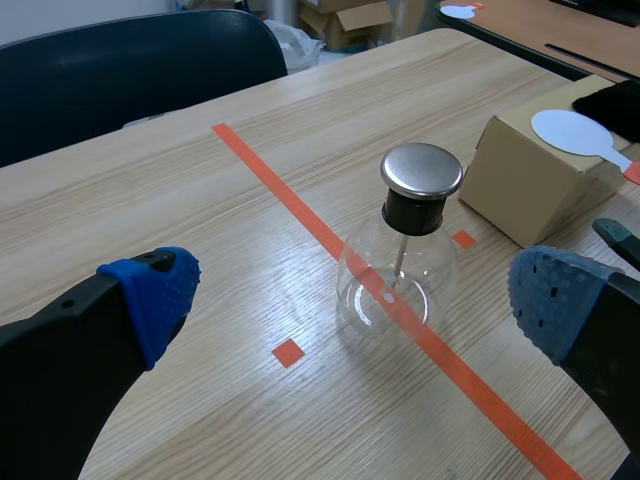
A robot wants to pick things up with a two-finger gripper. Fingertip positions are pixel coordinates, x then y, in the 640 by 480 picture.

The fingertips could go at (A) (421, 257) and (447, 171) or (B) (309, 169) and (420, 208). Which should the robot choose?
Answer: A

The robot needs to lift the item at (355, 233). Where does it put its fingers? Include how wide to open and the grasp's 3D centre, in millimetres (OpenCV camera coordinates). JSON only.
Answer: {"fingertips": [[364, 189], [459, 223]], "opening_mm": 66, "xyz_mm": [57, -28, 258]}

